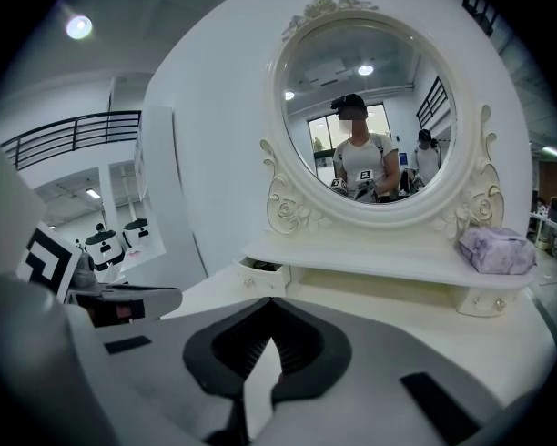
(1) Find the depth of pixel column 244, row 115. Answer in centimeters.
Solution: roughly 43.9 cm
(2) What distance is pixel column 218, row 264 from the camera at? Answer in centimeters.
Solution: roughly 87.6 cm
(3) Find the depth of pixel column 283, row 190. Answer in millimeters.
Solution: roughly 408 mm
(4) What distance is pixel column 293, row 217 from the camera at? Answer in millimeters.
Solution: roughly 399 mm
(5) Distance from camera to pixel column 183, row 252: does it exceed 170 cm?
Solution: no
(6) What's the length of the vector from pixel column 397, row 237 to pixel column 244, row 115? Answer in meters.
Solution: roughly 0.620 m
